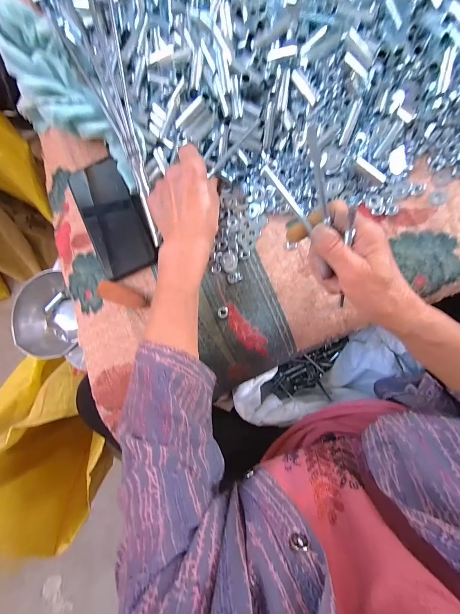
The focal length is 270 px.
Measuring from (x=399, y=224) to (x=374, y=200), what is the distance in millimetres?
42

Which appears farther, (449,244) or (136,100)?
(136,100)

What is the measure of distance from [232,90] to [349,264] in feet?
0.799

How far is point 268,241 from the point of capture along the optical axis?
354 mm

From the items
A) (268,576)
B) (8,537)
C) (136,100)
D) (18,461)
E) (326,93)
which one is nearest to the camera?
(268,576)

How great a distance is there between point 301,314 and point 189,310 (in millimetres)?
144

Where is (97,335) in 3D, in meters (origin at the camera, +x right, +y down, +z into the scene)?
(-0.193, 0.041, 0.377)

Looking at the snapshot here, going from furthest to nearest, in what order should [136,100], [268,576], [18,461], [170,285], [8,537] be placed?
[18,461]
[8,537]
[136,100]
[170,285]
[268,576]

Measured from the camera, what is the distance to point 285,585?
6.09 inches

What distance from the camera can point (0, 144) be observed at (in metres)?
0.524

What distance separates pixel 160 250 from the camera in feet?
0.958

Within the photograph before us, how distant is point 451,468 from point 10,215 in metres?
0.945

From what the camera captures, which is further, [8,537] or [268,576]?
[8,537]

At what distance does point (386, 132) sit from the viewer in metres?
0.319

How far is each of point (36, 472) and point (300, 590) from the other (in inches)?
24.88

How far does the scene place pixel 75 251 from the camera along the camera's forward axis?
0.386m

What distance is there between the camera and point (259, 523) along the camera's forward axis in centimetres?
19.0

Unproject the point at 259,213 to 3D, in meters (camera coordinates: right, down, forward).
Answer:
(0.038, -0.122, 0.354)

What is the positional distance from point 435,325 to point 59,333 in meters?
0.532

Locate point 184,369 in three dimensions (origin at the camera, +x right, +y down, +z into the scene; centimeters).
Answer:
(-4.8, 6.5, 27.1)

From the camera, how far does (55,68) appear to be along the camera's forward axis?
331 mm

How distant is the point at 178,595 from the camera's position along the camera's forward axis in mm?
151

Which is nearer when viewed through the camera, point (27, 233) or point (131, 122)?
point (131, 122)
